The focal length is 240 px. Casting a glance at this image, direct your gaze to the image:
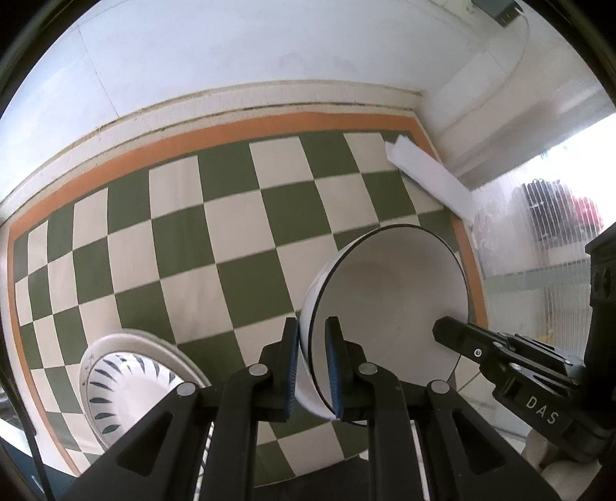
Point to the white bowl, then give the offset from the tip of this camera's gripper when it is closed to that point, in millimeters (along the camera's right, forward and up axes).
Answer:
(392, 301), offset (54, 16, 8)

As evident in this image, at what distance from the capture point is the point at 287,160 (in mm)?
312

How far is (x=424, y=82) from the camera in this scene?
1.070 ft

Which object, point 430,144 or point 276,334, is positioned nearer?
point 276,334

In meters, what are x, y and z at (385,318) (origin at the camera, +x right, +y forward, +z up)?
(0.050, 0.147, -0.038)

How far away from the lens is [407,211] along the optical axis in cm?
34.5

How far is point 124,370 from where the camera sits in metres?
0.19

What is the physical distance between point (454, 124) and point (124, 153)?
1.950ft

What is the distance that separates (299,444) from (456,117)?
619 mm

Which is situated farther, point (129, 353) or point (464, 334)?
point (129, 353)

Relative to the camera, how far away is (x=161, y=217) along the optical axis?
258mm

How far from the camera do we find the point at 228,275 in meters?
0.27

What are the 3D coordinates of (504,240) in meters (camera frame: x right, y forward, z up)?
(0.433, 0.391, 0.045)

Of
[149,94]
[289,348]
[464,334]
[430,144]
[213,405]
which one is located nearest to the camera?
[213,405]

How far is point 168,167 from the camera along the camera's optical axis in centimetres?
26.9

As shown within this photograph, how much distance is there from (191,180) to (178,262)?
11.0 centimetres

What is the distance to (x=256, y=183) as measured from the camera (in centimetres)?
29.5

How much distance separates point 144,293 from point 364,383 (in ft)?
0.91
